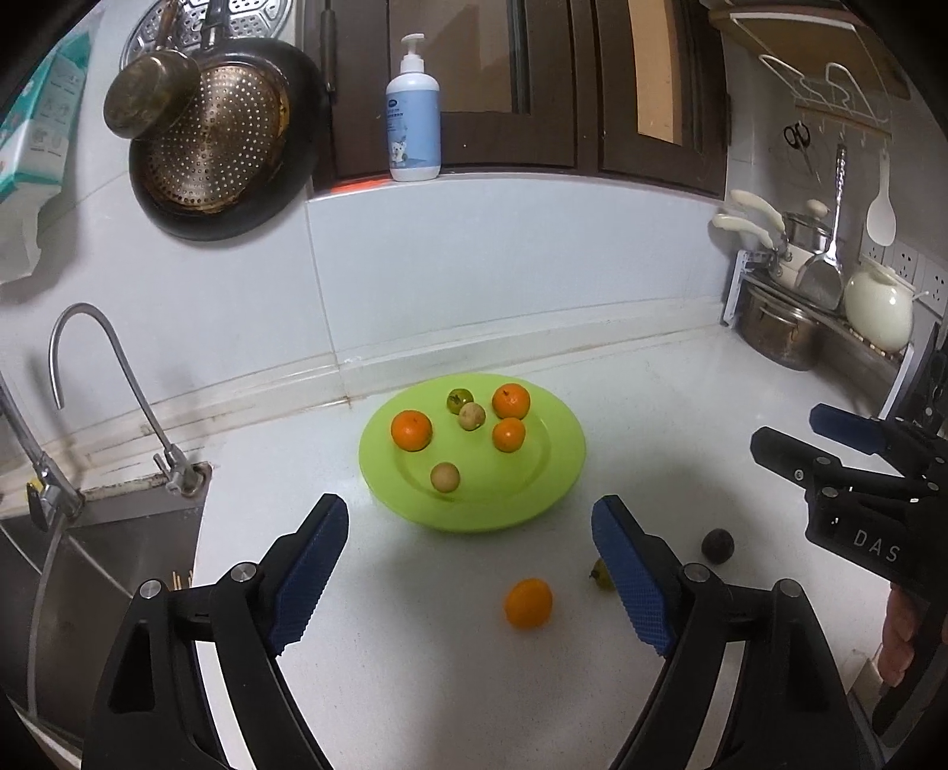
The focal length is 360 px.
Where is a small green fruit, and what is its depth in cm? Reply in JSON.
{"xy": [458, 400], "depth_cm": 38.9}
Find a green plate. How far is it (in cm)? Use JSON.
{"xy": [534, 504], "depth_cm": 28.7}
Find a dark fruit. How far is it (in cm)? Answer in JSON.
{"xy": [717, 545], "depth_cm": 22.7}
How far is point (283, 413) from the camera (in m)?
0.418
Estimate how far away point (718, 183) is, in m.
0.511
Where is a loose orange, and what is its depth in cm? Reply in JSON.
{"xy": [528, 602], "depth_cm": 20.7}
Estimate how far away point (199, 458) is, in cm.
35.6
